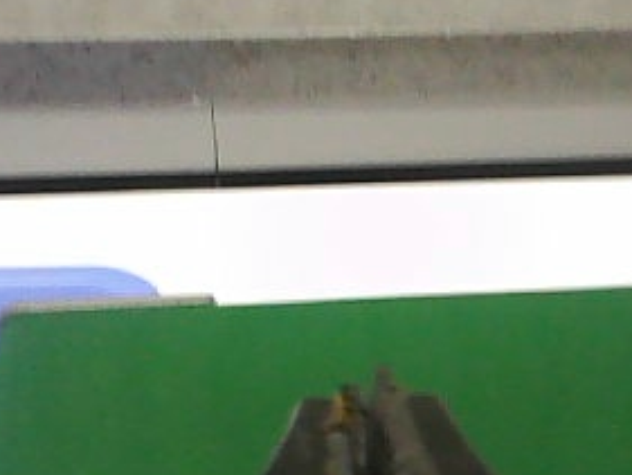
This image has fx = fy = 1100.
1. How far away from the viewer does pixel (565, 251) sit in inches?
around 21.4 in
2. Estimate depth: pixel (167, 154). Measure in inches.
around 23.6 in
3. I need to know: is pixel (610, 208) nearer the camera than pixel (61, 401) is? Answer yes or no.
no
